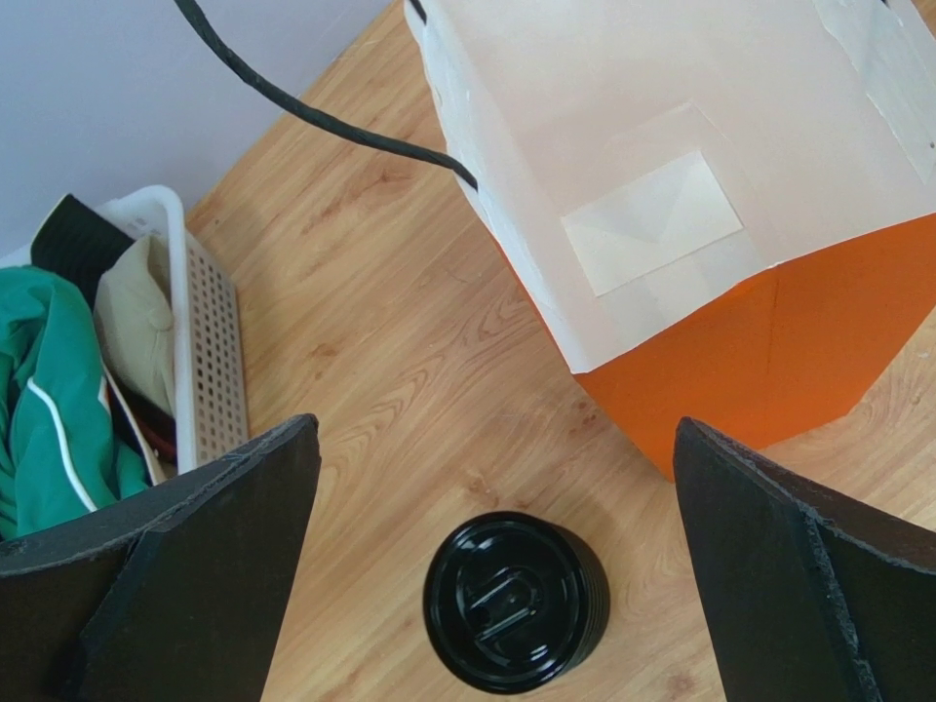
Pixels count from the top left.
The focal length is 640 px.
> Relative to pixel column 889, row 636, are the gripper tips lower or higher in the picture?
Higher.
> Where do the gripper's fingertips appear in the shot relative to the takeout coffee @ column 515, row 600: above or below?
Above.
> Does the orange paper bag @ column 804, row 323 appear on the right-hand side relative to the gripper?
Yes
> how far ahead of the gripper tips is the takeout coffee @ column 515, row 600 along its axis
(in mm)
Approximately 36 mm.
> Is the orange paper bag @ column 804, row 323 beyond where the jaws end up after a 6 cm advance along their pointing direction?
No
